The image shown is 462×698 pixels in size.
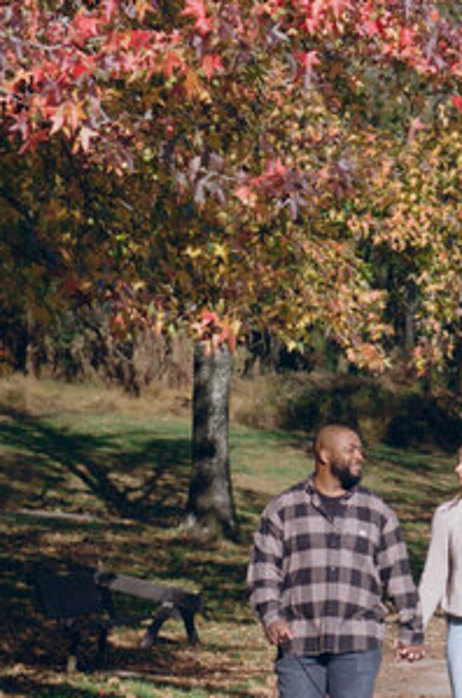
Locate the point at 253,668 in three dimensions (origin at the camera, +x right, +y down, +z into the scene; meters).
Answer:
(0.19, 2.72, 15.85)

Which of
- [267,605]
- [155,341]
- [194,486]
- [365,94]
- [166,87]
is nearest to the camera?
[267,605]

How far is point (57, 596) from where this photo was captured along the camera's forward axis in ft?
47.2

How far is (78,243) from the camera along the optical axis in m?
12.0

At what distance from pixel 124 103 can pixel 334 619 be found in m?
3.89

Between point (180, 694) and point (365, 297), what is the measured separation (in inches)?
143

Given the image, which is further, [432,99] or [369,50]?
[432,99]

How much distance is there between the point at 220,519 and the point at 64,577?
10.8m

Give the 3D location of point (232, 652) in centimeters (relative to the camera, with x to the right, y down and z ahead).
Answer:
(1, 273, 1676)

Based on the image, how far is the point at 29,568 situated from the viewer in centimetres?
2109

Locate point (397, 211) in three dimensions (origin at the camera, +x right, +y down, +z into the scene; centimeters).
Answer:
(148, -122, 1654)

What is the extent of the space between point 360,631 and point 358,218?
8044mm

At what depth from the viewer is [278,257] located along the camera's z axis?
14.0m

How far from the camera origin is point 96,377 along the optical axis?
1529 inches

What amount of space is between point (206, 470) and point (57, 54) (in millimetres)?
16513

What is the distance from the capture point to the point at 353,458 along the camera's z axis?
28.2ft

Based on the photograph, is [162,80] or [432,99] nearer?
[162,80]

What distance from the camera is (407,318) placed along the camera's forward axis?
164 feet

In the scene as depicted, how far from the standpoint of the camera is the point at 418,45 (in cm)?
1079

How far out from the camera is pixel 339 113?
1667 cm

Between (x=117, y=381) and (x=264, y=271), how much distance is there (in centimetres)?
2598

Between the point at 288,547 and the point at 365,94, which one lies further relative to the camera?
the point at 365,94

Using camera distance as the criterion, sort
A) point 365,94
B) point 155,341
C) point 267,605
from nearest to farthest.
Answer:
1. point 267,605
2. point 365,94
3. point 155,341
